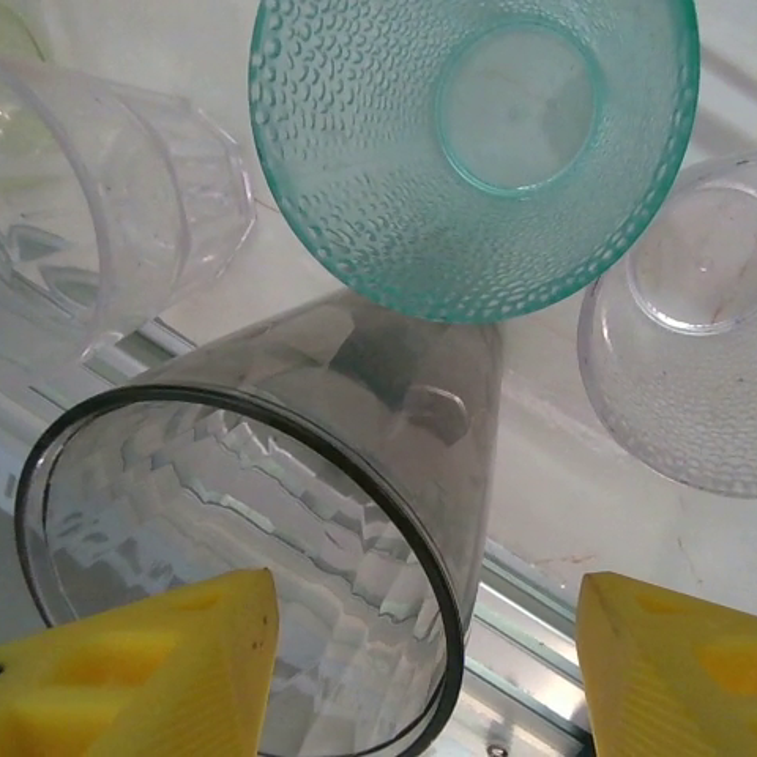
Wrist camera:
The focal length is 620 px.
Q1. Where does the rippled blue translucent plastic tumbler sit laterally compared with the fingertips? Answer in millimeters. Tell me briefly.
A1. My estimate is 14 mm to the right.

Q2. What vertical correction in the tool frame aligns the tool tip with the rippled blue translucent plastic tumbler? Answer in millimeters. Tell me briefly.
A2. I'd say 47 mm up.

